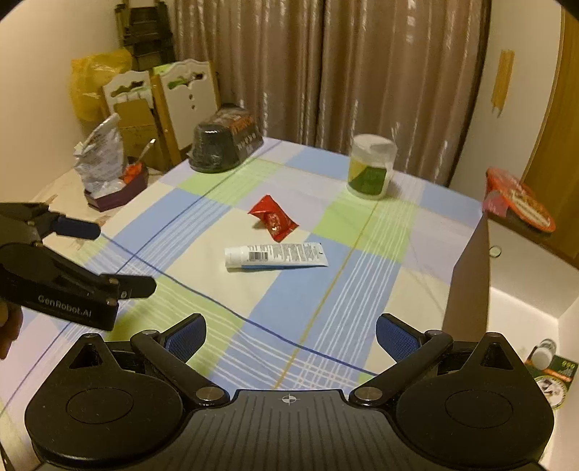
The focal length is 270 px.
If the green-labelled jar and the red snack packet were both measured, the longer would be the green-labelled jar.
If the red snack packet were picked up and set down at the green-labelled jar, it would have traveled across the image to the right.
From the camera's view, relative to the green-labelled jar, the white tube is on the left.
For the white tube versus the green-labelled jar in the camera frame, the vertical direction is down.
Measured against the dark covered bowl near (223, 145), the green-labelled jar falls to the right in the image.
